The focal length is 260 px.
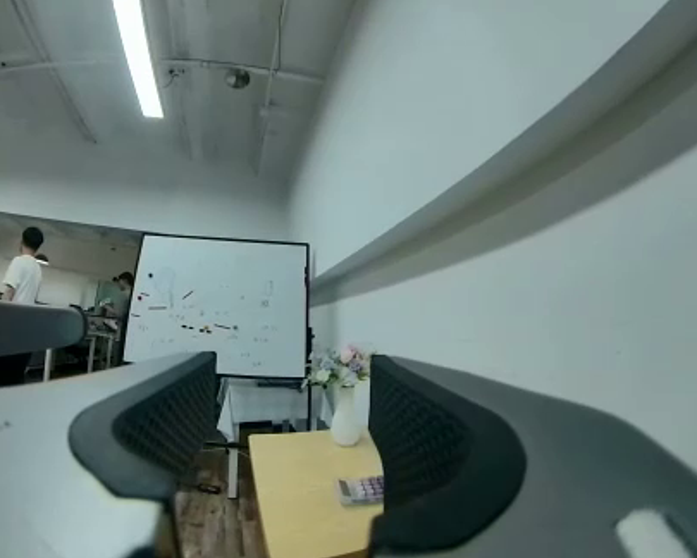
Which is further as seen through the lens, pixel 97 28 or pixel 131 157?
pixel 131 157

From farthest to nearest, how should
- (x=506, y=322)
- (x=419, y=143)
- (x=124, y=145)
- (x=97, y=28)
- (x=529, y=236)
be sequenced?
(x=124, y=145), (x=97, y=28), (x=419, y=143), (x=506, y=322), (x=529, y=236)

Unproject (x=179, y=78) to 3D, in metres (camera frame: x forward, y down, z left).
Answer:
(1.491, -1.712, 1.408)

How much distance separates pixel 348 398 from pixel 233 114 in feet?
8.789

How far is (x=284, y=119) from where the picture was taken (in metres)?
2.117

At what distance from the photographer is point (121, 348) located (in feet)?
4.038

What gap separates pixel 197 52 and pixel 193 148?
4.351 feet

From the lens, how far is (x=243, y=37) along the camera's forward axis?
132.7 cm

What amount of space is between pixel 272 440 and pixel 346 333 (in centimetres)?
84.5

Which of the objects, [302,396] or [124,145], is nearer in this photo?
[302,396]

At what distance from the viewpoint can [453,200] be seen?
0.723m

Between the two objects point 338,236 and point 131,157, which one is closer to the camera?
point 338,236

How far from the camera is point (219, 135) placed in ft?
7.816

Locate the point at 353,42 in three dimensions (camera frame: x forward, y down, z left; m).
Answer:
(1.169, -1.388, -0.102)

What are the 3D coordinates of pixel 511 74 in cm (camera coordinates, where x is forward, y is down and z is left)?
(42.8, -41.2, -38.3)

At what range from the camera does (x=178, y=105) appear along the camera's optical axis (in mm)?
1935

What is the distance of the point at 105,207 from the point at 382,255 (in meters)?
3.212

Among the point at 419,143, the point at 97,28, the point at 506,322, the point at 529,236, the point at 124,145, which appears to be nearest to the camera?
the point at 529,236

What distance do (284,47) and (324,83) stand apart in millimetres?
433

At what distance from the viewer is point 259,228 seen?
9.464ft

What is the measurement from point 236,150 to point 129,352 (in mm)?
2529

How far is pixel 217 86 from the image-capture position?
5.670ft

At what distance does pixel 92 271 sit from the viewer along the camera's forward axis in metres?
3.898
